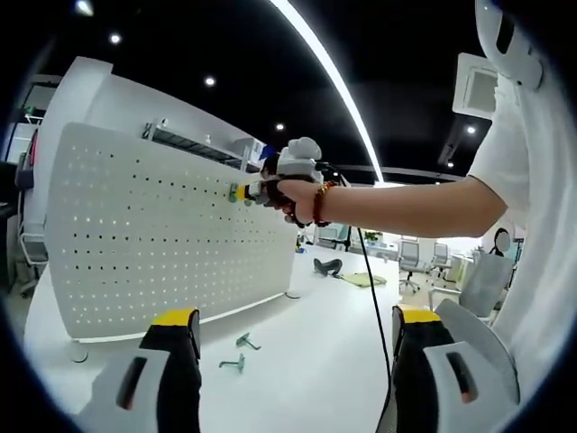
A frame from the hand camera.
Query: Camera distance of the surface at [251, 347]?
Result: The surface at [251, 347] sits about 331 mm away.
Query: How far away from the viewer does the surface at [184, 299] sit?
Result: The surface at [184, 299] sits about 336 mm away.
Query: How far is the desk @ [316, 361] from me, looking through this camera?
Result: 314 mm from the camera.
Query: From where the camera is, is the surface at [246, 140] the more distant one compared to the surface at [370, 345]?
Result: yes
Query: How far off is the surface at [184, 299] from the desk @ [316, 361]?
Result: Around 307 mm, point to point.
